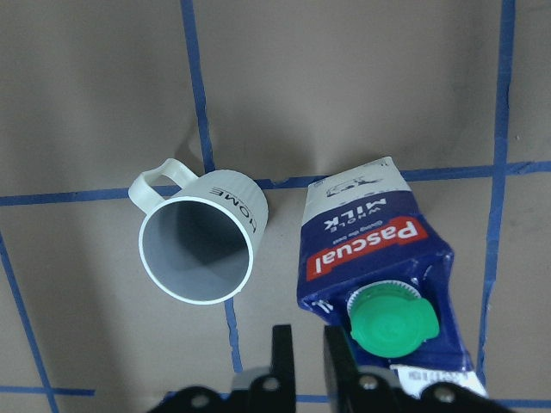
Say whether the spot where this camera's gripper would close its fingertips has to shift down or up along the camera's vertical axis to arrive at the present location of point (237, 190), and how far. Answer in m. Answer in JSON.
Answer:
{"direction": "up", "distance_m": 0.070}

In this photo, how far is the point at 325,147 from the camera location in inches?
13.40

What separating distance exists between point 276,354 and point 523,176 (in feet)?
0.94

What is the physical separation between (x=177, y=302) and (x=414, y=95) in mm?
300

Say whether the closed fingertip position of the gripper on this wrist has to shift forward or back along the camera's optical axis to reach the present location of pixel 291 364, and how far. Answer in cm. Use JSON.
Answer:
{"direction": "back", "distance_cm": 3.2}

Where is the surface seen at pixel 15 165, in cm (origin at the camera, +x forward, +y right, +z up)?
(38.6, -25.8, 3.7)

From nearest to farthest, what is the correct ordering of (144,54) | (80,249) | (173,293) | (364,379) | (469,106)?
(364,379), (173,293), (469,106), (144,54), (80,249)

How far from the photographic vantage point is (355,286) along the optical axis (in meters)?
0.17

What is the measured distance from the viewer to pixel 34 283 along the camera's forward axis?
428mm

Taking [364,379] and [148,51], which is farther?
[148,51]

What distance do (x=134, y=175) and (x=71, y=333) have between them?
0.686 feet

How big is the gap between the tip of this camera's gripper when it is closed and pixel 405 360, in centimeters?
4.7

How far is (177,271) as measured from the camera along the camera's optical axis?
0.31 metres

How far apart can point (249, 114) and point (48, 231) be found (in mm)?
243

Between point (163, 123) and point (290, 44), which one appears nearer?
point (290, 44)

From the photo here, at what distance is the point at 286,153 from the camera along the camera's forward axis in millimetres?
347

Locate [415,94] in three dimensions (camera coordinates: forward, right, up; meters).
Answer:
(0.317, 0.107, 0.087)

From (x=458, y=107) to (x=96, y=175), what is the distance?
0.33 meters

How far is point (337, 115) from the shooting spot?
33.0cm

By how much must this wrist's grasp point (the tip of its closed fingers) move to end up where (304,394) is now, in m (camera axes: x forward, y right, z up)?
(0.267, 0.015, -0.145)

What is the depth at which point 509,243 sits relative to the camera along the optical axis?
345mm

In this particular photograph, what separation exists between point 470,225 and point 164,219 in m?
0.26

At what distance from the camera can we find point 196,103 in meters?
0.34

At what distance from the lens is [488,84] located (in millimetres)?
308

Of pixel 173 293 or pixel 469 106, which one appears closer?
pixel 173 293

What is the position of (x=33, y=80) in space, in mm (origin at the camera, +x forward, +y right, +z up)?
(356, -223, 111)

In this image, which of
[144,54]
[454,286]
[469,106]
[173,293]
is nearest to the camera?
[173,293]
